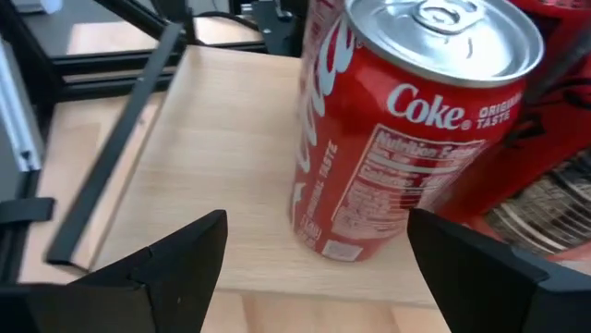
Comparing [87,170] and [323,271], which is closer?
[323,271]

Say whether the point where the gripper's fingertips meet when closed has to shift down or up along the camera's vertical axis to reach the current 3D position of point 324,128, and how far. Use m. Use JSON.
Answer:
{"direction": "up", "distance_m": 0.032}

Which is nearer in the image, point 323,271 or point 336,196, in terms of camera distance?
point 336,196

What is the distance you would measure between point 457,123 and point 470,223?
93 mm

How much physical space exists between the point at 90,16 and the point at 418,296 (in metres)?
0.622

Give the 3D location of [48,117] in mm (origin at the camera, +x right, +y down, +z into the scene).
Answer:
(-310, -63, 374)

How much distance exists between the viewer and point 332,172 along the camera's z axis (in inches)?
4.32

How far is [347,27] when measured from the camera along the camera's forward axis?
84 mm

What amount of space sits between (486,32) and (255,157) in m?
0.143

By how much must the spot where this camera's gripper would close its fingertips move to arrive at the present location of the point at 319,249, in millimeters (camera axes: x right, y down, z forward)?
(3, 24, 48)

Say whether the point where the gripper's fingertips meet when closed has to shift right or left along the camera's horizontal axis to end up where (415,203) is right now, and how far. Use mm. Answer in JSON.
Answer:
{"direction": "right", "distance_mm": 35}

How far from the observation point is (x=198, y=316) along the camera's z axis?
82 millimetres

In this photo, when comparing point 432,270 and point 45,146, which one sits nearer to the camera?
point 432,270

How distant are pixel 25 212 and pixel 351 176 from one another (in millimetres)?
352

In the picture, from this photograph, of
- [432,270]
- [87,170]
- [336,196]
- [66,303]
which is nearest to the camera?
[66,303]

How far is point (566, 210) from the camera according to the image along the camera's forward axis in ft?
0.364

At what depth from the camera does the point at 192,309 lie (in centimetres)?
7.8

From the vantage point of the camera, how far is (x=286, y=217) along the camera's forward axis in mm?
176

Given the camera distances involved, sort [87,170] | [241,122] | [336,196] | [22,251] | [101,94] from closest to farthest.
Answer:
[336,196] < [241,122] < [22,251] < [87,170] < [101,94]

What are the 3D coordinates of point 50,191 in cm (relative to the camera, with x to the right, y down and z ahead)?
(-26.6, 2.5, 32.3)

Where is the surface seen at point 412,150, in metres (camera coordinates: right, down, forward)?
(0.035, -0.005, 0.087)

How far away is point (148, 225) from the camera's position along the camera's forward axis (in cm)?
16.4

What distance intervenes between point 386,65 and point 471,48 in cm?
2.3

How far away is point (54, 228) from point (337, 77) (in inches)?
13.60

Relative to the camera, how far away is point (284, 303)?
0.283 metres

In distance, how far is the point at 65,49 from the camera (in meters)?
0.446

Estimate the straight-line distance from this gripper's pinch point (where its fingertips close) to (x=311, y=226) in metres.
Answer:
0.038
